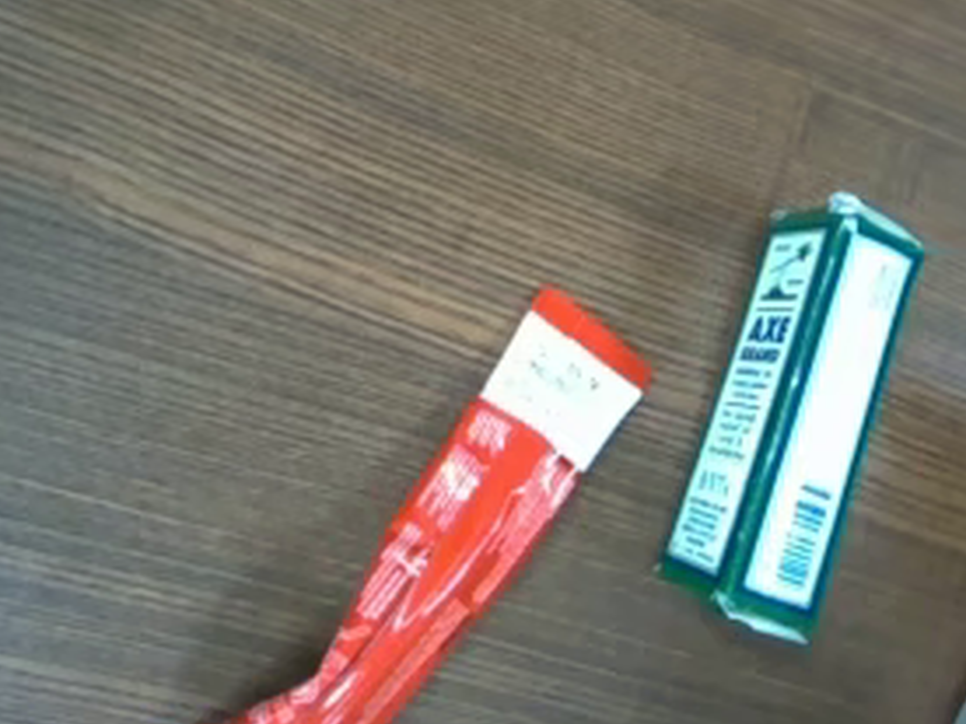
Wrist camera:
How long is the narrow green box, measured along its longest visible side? Roughly 9.7 centimeters
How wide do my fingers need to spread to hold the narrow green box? Roughly 3.6 centimeters
